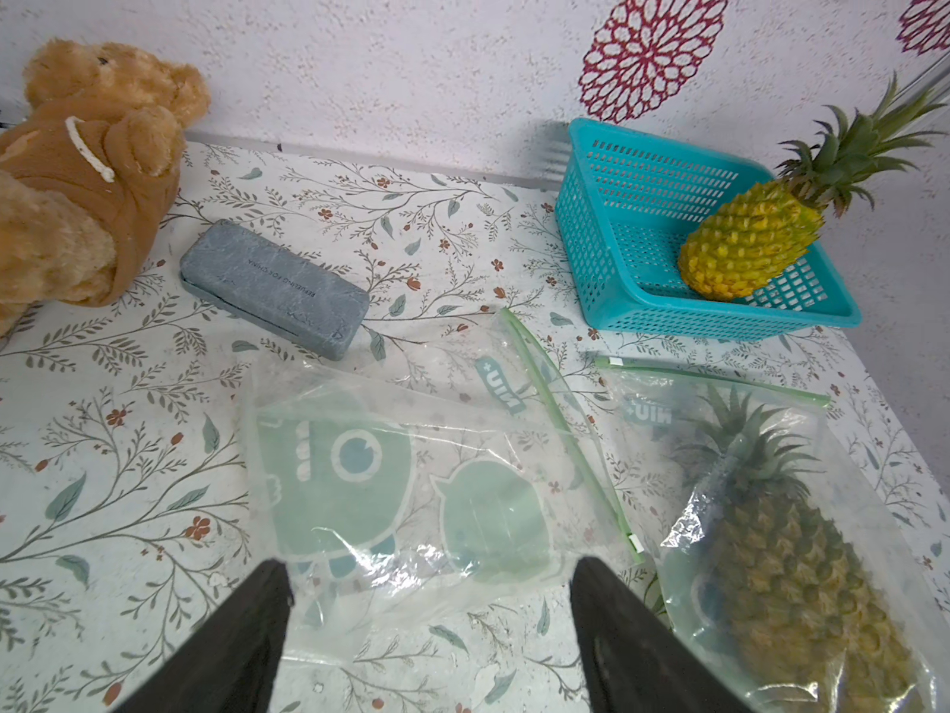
Operator: How far in the gripper's pointing direction does the empty bag at pixel [392, 469] lie beyond the fingertips? Reply in plain English.
Robot: Approx. 20.6 cm.
